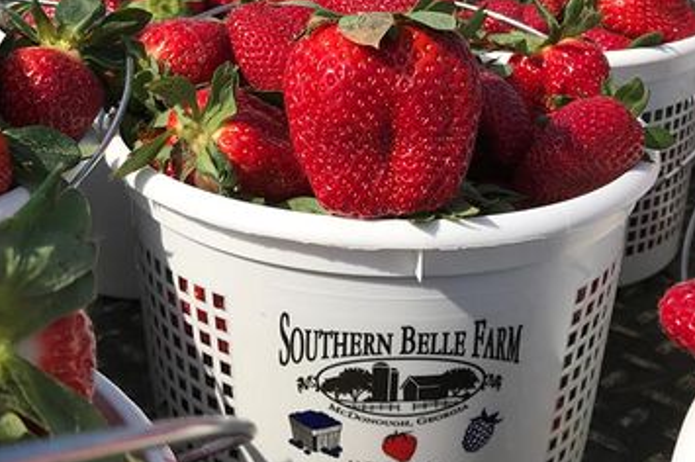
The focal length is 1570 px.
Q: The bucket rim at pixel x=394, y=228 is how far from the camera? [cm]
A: 60.4 cm
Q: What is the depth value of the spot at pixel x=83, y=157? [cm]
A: 66.8 cm
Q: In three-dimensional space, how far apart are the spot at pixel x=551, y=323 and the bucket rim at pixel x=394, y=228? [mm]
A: 88 mm
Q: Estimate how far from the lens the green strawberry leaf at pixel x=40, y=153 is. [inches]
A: 26.0 in
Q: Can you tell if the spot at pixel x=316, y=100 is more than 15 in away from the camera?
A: Yes
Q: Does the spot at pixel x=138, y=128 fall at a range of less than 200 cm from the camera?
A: Yes
